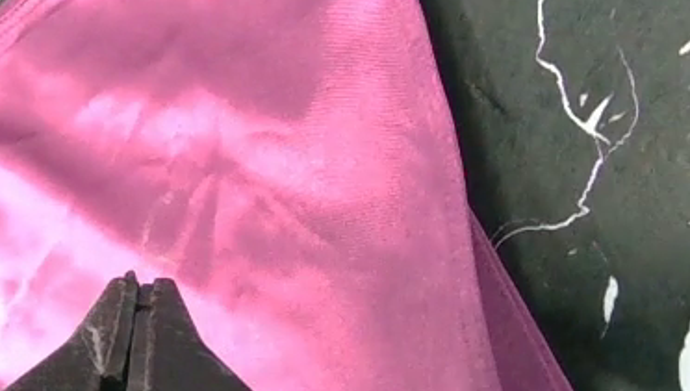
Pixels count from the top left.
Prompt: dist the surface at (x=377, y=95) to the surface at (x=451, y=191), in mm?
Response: 33 millimeters.

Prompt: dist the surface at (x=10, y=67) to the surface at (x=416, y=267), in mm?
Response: 188 millimeters.

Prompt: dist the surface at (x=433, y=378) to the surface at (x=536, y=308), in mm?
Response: 32 millimeters.

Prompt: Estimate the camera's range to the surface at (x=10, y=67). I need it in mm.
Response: 304 millimeters.

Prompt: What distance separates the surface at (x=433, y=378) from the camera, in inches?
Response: 8.4 inches.

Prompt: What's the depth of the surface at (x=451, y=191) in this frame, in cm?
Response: 20.7 centimeters.

